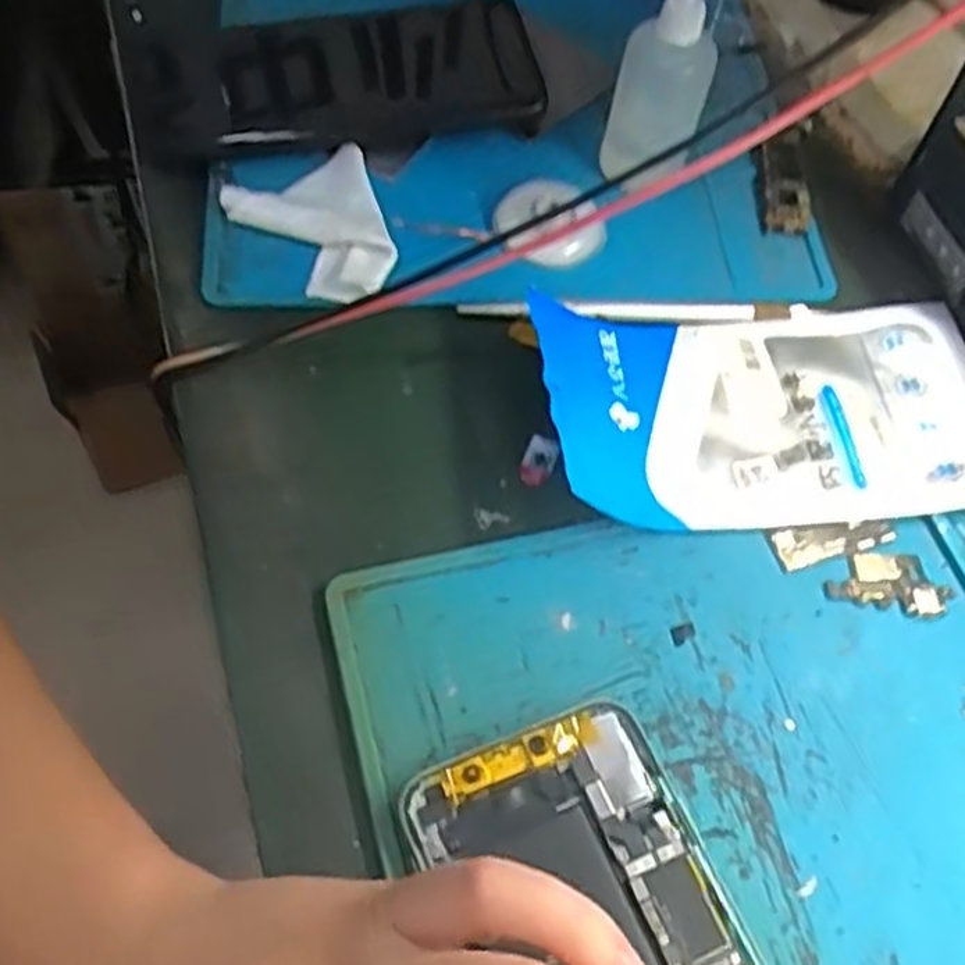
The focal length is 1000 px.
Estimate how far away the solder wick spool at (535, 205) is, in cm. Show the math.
Edge pixels: (512, 188), (589, 258)
Real size: about 4.2 cm
Size in the image = sqrt((589 - 512)^2 + (258 - 188)^2) = 104 px
Depth = focal length * real size / size in the image = 1000 * 4.2 / 104 = 40.4 cm
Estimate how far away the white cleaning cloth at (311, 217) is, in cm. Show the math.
Edge pixels: (303, 176), (348, 304)
Real size: about 5.2 cm
Size in the image = sqrt((348 - 303)^2 + (304 - 176)^2) = 136 px
Depth = focal length * real size / size in the image = 1000 * 5.2 / 136 = 38.2 cm
